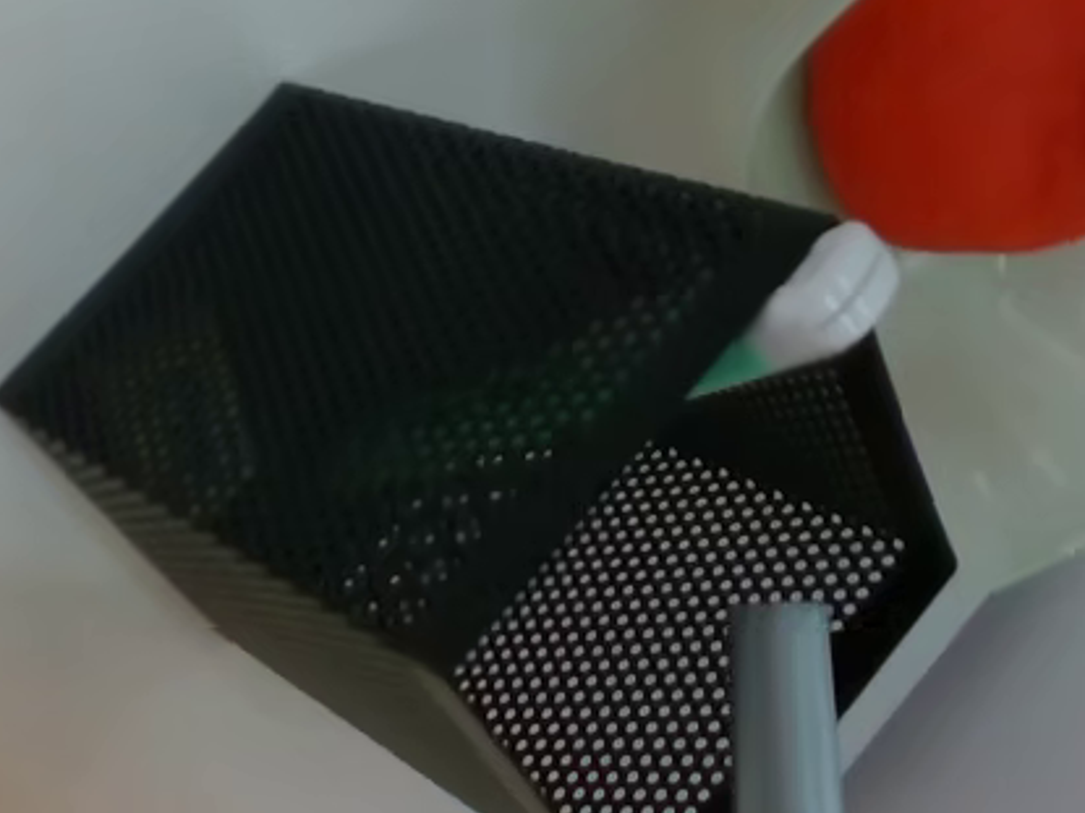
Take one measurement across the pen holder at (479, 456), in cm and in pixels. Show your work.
Physical size: about 12.8 cm
Edges: (193, 178), (872, 676)
Size in the image = sqrt((872 - 193)^2 + (676 - 178)^2) = 842 px
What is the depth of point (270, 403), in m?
0.210
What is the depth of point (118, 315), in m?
0.239
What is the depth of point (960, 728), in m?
0.471
